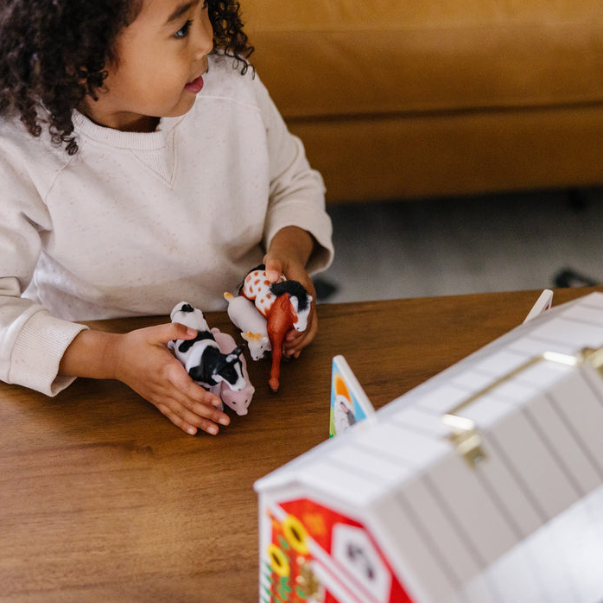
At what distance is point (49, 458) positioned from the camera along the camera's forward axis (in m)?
0.60

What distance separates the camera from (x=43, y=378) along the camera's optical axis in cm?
65

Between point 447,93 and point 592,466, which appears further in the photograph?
point 447,93

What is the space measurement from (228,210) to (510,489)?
63 centimetres

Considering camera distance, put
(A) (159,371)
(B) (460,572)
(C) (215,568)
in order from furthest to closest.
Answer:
(A) (159,371) > (C) (215,568) > (B) (460,572)

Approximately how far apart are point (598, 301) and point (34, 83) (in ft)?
1.74

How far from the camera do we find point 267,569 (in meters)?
0.46

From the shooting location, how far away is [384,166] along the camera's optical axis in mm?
1603

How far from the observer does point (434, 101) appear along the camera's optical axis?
1.49m

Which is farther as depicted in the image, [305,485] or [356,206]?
[356,206]

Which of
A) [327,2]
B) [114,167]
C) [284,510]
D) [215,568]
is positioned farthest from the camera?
[327,2]

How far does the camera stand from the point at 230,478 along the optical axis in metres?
0.58

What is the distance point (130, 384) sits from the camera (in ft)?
2.15

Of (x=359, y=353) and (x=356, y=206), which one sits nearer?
(x=359, y=353)

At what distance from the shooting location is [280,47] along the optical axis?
1.36 metres

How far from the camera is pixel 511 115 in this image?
5.12 feet

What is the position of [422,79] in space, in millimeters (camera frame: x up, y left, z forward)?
(456, -250, 1452)

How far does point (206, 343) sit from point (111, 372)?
0.33 feet

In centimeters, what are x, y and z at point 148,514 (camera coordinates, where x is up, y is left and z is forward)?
(-17, 12, 55)

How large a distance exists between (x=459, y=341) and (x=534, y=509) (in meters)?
0.37

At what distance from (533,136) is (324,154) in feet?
1.57

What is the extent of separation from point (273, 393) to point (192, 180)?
32cm

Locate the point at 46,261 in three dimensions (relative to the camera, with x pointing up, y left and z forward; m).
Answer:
(0.05, 0.32, 0.89)
